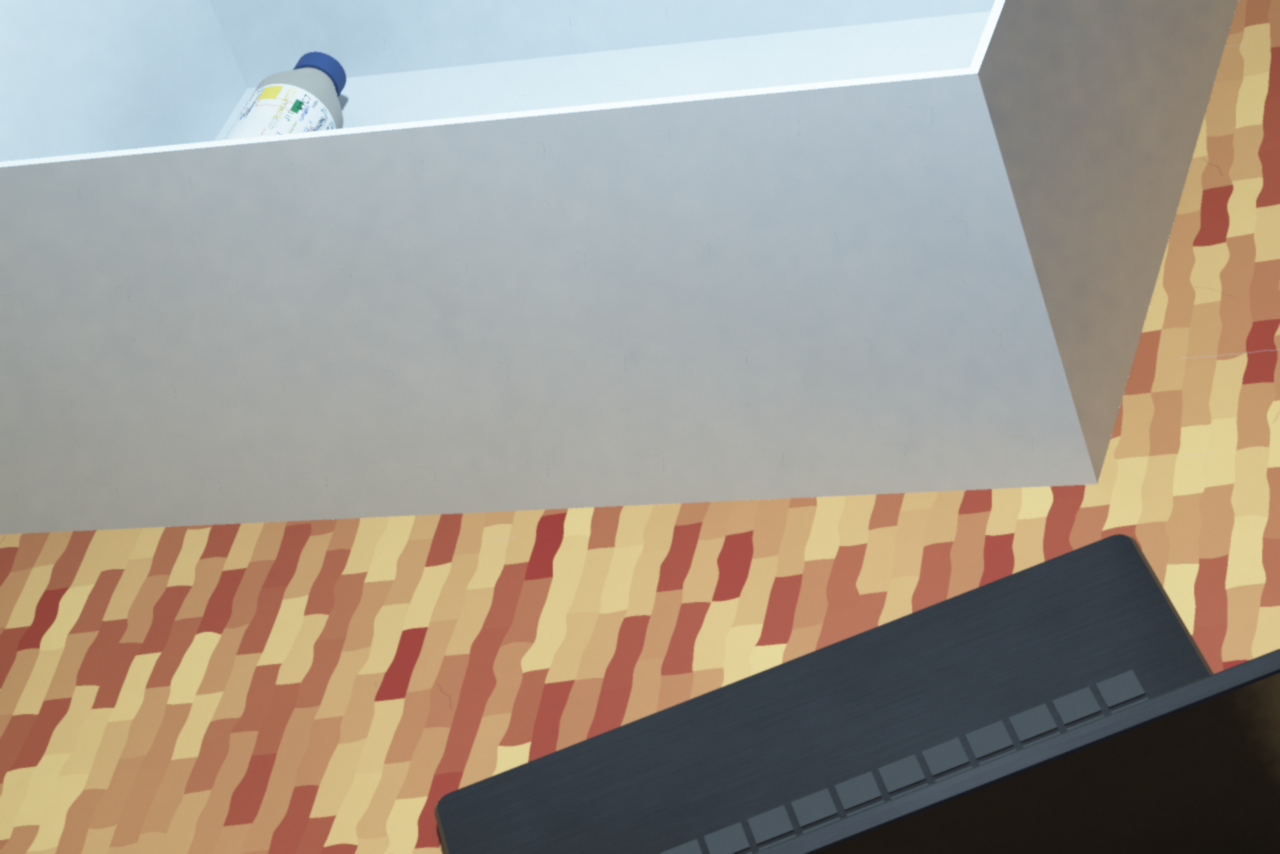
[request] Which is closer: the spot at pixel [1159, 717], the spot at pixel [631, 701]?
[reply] the spot at pixel [1159, 717]
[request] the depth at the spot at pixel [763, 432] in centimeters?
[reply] ~159 centimeters
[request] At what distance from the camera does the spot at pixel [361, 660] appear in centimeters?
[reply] ~162 centimeters
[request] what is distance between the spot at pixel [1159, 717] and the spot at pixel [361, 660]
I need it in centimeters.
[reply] ~55 centimeters
